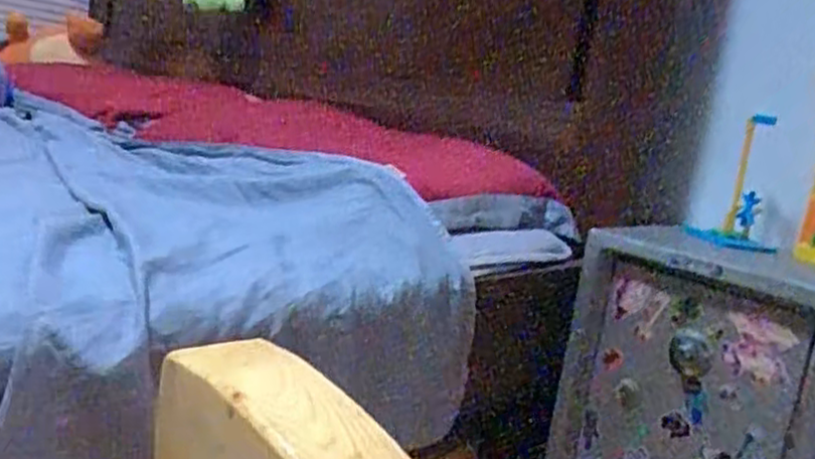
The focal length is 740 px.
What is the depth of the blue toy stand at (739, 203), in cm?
107.2
